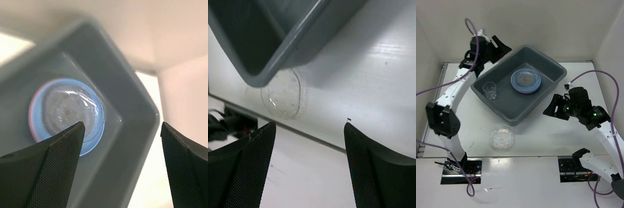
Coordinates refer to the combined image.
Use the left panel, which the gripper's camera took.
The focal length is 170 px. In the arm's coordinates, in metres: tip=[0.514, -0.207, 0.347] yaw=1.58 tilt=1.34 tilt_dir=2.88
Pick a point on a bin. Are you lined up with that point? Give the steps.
Bin: pixel (132, 108)
Spot straight below the gripper: (12, 146)
Offset right in the picture ~ 0.294 m
Offset up in the picture ~ 0.142 m
Picture right, in the arm's axes = (cos(yaw), sin(yaw)) = (cos(1.58), sin(1.58)) = (-0.009, 1.000)
Picture up, in the arm's axes = (-sin(yaw), cos(yaw)) = (-1.000, -0.009)
Move = offset right * picture right + offset up * picture up = 0.294 * (-0.009, 1.000) + 0.142 * (-1.000, -0.009) = (-0.145, 0.293) m
New position = tip + move = (0.514, -0.207) + (-0.145, 0.293) = (0.369, 0.086) m
Distance to move = sqrt((-0.145)**2 + 0.293**2) = 0.327 m
Lined up (within 0.02 m)? 0.327 >= 0.02, so no
